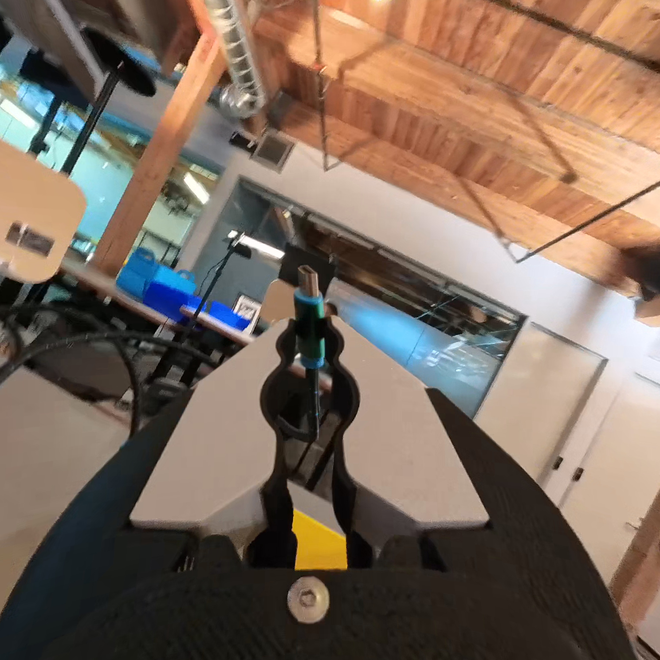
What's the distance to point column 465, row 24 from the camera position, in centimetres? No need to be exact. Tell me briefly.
Measured from the camera, point column 465, row 24 is 264 cm away.
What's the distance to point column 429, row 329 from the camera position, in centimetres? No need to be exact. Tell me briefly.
Measured from the camera, point column 429, row 329 is 421 cm away.
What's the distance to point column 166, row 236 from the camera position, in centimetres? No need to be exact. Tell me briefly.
Measured from the camera, point column 166, row 236 is 442 cm away.
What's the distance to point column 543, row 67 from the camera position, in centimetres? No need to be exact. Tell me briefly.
Measured from the camera, point column 543, row 67 is 267 cm away.
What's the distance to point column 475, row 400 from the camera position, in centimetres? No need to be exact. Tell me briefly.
Measured from the camera, point column 475, row 400 is 413 cm away.
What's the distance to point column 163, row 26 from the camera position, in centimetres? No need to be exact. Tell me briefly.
Measured from the camera, point column 163, row 26 is 275 cm away.
